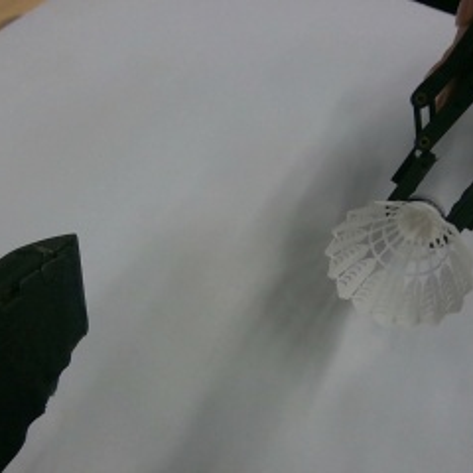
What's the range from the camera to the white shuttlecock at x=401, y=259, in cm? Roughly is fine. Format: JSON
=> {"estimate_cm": 23}
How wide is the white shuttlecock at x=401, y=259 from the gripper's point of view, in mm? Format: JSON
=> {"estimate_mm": 67}
